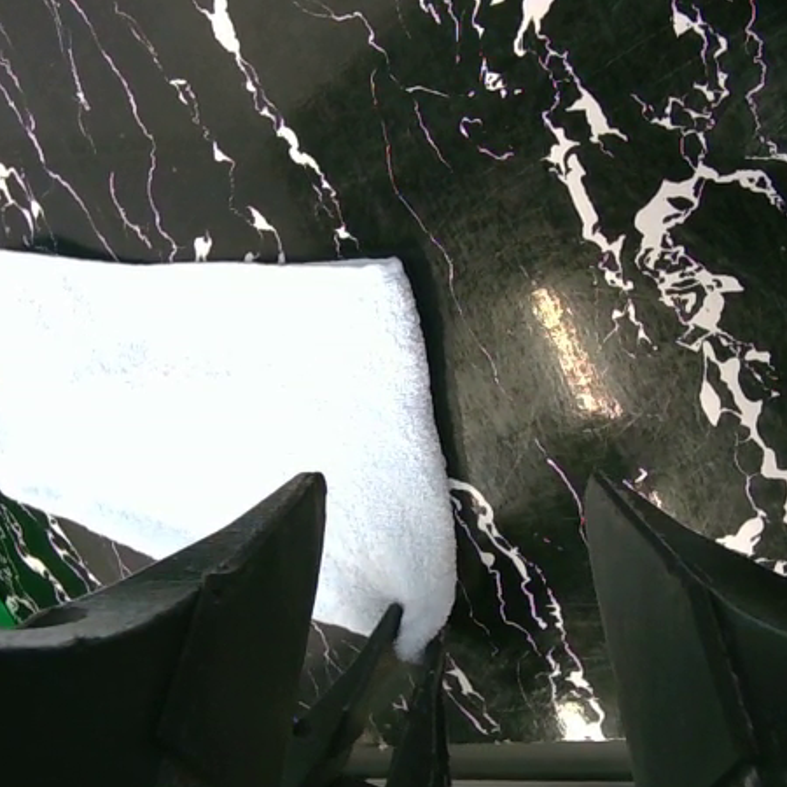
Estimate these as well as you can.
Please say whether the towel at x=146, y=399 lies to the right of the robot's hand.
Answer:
Nope
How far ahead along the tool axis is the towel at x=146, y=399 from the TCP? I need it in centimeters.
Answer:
About 15.1 cm
